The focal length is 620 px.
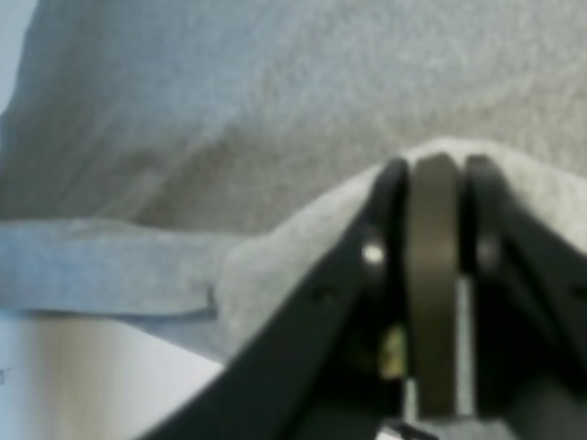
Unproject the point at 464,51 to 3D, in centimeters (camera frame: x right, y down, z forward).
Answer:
(8.0, -8.0, 28.4)

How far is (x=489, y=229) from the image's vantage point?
94 millimetres

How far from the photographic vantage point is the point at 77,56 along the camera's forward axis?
58.4cm

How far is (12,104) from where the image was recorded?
65.4 centimetres

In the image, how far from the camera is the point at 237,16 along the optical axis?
427 millimetres

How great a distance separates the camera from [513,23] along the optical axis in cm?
26.6

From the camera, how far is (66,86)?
59.0 cm

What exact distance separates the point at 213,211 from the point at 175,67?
0.417ft

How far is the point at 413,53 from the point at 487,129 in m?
0.067

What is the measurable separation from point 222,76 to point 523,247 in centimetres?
36.2

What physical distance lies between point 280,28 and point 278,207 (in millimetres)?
114

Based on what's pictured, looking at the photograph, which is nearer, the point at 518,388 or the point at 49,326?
the point at 518,388

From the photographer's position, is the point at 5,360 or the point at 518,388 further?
the point at 5,360

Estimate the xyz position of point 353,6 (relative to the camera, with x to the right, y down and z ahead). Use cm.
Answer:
(3.5, -11.9, 34.8)

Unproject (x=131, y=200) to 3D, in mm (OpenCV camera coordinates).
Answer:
(-106, -13, 471)

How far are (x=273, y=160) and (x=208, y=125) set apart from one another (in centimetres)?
7.4

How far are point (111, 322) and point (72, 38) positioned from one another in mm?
274

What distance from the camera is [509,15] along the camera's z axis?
268 mm

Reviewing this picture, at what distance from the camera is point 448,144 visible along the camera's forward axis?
0.278 metres

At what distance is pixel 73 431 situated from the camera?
0.461 m
